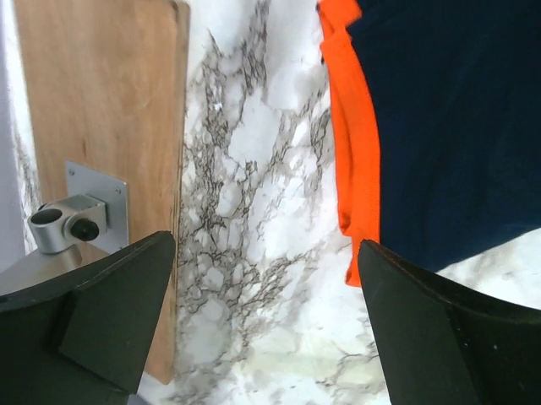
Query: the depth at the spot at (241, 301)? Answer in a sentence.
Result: The spot at (241, 301) is at a depth of 33.9 centimeters.
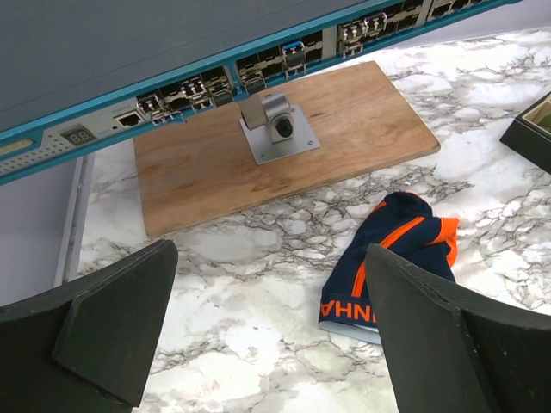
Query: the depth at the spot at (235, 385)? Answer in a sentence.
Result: The spot at (235, 385) is at a depth of 35.5 centimeters.
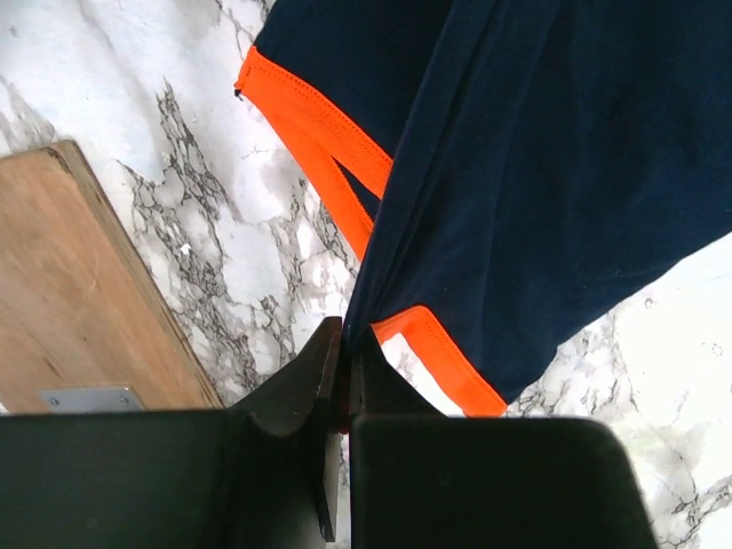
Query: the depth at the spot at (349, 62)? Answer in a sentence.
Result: The spot at (349, 62) is at a depth of 17.8 centimeters.
